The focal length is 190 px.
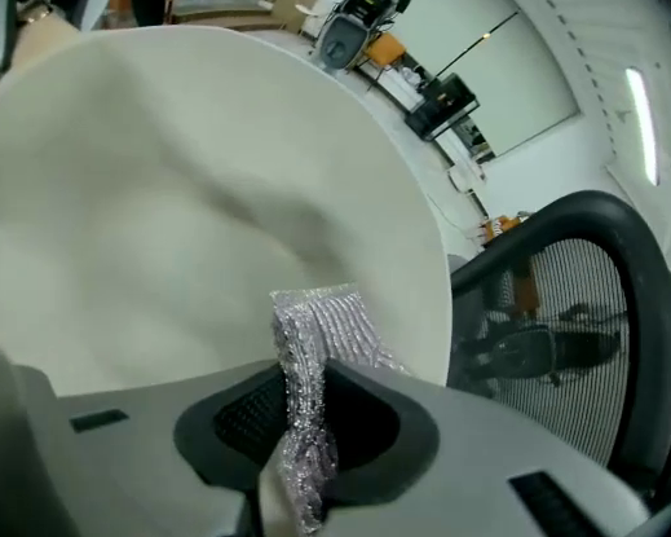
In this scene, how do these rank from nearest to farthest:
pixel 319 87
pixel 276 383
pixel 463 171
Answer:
pixel 276 383 → pixel 319 87 → pixel 463 171

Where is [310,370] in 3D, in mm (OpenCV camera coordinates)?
(-12, 52, 93)

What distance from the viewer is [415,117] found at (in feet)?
8.260

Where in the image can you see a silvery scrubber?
[319, 340]

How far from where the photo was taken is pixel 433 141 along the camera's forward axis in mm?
2924

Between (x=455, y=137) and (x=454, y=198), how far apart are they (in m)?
1.140

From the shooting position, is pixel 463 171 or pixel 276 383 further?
pixel 463 171

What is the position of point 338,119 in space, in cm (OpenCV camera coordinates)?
(0.4, -11.2, 12.6)

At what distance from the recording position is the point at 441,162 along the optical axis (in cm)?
289.0

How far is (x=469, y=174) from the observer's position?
2703mm

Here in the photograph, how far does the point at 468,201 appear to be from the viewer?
10.342ft

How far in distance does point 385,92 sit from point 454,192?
6.459 feet

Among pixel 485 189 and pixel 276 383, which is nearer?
pixel 276 383

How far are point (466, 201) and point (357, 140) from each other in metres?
3.881

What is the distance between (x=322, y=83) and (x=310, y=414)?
216 millimetres

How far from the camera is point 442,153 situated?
302.2cm

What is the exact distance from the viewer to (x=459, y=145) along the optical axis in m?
2.795

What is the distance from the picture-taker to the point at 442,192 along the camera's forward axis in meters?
2.554
